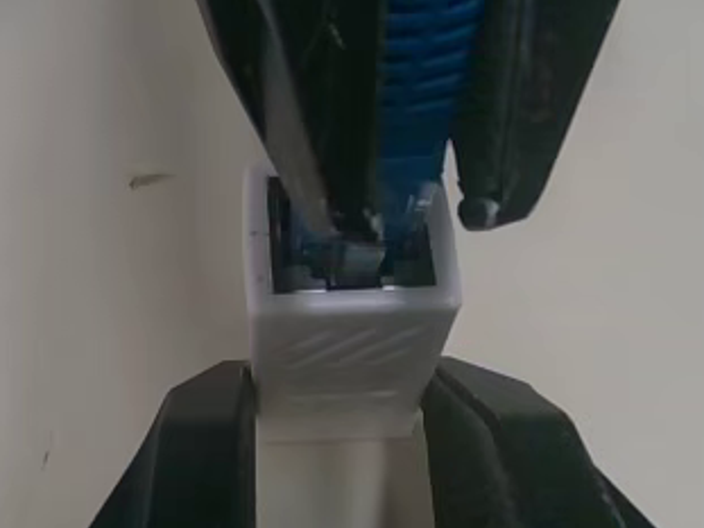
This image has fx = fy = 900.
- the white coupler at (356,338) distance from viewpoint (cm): 8.5
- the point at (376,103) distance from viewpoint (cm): 6.3
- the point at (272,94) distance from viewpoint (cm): 6.8
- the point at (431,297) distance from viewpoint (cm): 8.1
